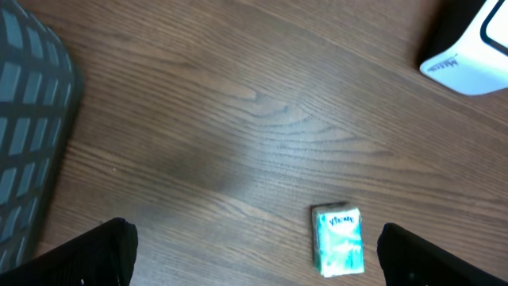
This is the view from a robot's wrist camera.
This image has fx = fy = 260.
Prompt: Is the gripper currently to the right of the mint-green packet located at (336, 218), so that it must move left?
Response: no

Prompt: Need the left-right offset of the grey basket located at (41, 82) wrt the fingertips.
Response: 6.0 in left, approximately.

Prompt: camera image wise should i go up or down to be aiming at the grey basket
Response: Needs to go up.

Prompt: Report the distance the grey basket lies ahead of the fingertips along the gripper's heading.
Response: Roughly 4.5 in ahead of the tips.

